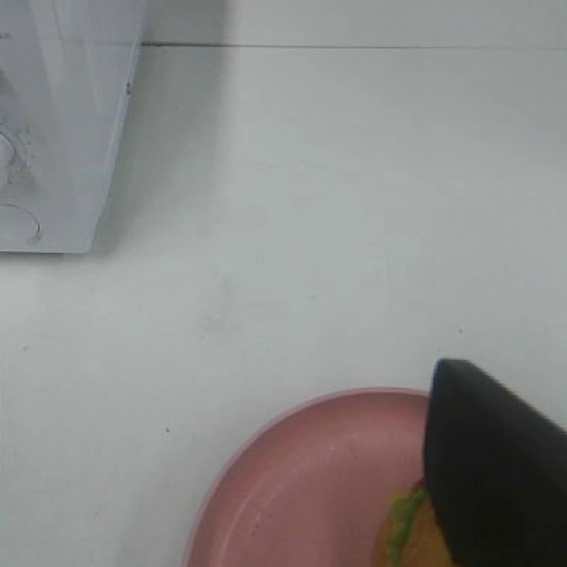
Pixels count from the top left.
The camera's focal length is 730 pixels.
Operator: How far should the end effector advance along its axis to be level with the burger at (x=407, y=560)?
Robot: Approx. 0.125 m.
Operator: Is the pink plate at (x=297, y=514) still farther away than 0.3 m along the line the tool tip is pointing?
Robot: No.
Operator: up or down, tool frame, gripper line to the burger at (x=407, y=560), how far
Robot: 0.163 m down.
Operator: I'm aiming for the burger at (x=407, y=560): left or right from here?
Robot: Right.
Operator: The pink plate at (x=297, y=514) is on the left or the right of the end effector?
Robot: Right.
